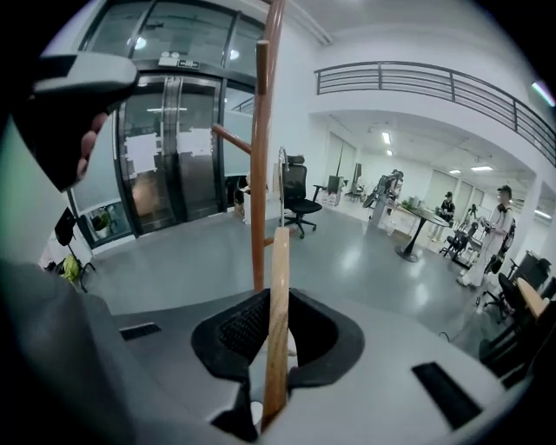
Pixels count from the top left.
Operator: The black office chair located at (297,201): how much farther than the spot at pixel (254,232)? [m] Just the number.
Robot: 1.93
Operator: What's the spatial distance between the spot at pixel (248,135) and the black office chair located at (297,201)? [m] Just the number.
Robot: 1.79
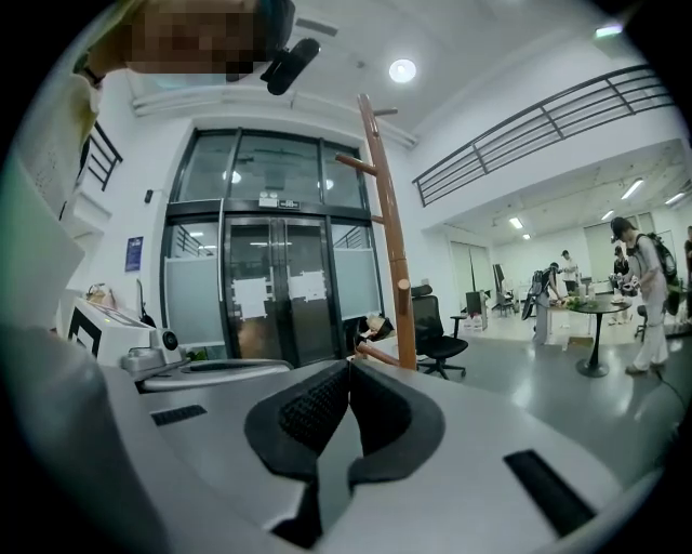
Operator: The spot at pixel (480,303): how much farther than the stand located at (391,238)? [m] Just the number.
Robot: 3.61
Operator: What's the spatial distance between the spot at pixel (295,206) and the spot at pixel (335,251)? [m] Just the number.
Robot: 1.07
